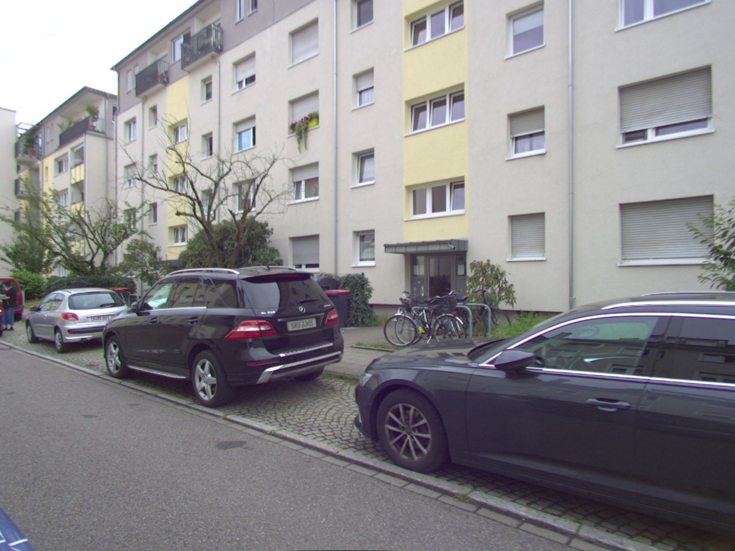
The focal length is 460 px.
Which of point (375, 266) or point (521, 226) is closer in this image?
point (521, 226)

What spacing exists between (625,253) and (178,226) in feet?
68.0

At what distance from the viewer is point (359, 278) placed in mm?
13439

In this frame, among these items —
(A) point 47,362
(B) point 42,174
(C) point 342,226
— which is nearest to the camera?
(A) point 47,362

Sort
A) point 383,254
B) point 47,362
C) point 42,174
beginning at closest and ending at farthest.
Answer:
1. point 47,362
2. point 383,254
3. point 42,174

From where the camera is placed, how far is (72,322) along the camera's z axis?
1019 centimetres

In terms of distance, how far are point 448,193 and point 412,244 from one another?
6.68ft

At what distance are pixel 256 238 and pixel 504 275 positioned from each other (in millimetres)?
9150

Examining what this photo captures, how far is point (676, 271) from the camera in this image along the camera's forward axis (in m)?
10.5

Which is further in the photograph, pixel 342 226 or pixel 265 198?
pixel 265 198

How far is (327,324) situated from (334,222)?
35.3 feet

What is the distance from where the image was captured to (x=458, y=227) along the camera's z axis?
13.8 meters

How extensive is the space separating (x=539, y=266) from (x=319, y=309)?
8090mm

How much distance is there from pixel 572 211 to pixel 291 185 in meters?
11.0

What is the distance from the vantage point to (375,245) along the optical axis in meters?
15.7

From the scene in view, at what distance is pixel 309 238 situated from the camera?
59.3 ft

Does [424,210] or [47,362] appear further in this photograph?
[424,210]

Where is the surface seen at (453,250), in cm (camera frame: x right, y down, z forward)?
(231, -67, 1246)

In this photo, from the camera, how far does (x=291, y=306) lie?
5.92 meters

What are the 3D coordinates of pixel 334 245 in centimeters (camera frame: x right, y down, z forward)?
(-121, -107, 1668)

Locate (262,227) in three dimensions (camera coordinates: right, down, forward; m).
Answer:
(-4.01, -1.77, 17.30)

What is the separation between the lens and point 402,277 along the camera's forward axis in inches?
591

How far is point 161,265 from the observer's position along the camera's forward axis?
20.7 meters
